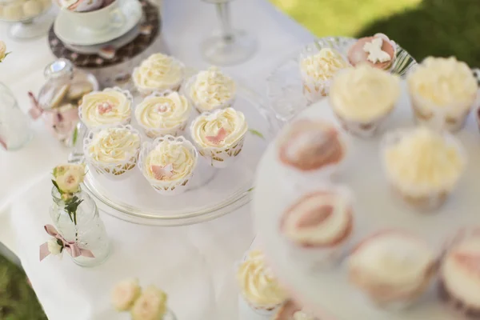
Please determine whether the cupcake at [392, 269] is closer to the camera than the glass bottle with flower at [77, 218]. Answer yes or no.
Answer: yes
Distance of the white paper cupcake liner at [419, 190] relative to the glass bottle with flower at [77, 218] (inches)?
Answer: approximately 16.5 inches
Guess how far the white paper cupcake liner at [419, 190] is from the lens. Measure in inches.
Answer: approximately 26.4 inches
